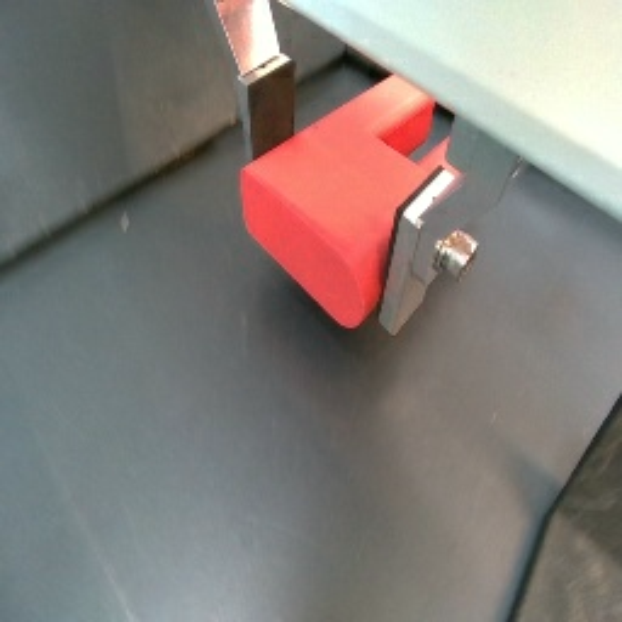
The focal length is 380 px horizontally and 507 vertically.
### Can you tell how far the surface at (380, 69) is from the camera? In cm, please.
About 26.5 centimeters

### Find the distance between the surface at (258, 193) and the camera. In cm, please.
About 15.2 centimeters

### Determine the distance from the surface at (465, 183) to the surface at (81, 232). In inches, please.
About 6.8 inches

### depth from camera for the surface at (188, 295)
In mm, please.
About 166 millimeters

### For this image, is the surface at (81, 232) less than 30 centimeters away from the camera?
Yes

